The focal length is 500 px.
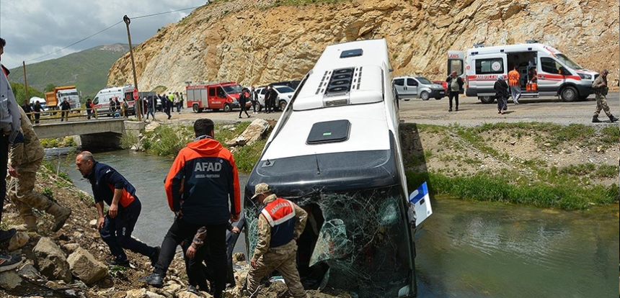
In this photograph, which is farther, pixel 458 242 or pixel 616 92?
pixel 616 92

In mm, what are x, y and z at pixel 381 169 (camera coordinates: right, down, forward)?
(836, 239, 5863)

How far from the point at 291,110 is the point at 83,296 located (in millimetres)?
5087

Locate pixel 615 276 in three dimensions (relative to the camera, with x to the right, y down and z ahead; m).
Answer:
(4.75, 1.98, 7.82)

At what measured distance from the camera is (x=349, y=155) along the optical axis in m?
6.32

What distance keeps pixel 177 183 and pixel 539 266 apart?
626 cm

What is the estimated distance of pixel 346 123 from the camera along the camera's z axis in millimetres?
7465

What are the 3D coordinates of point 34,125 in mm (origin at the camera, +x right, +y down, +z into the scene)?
(-14309, -1219, 26172)

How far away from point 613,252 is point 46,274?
28.7ft

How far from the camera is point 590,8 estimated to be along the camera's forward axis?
96.2 ft

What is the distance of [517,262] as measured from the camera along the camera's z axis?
8.57 meters

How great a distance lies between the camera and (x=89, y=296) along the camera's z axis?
16.3ft

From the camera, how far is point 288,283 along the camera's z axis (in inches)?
213

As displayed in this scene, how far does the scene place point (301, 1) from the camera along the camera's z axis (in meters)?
43.5

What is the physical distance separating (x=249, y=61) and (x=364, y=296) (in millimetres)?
42382

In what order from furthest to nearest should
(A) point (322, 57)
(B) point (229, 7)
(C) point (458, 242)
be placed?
(B) point (229, 7) > (A) point (322, 57) > (C) point (458, 242)

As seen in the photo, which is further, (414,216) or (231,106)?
(231,106)

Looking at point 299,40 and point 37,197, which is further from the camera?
point 299,40

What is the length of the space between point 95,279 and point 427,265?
5.33 metres

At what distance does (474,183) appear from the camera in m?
12.6

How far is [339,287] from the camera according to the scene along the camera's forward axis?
5879 millimetres

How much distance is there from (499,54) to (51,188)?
18916 millimetres

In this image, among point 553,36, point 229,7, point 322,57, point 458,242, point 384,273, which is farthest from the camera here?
point 229,7
